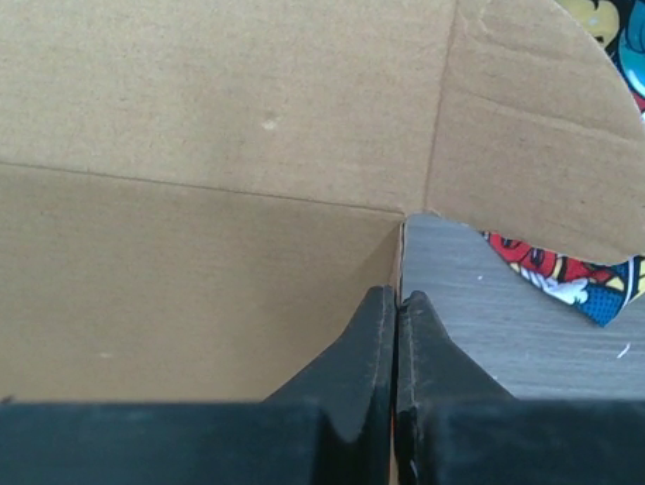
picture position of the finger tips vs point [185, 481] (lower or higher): higher
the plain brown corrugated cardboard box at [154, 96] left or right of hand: left
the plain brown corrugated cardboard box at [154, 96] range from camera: 12.7 centimeters
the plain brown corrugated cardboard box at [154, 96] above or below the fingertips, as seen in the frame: above
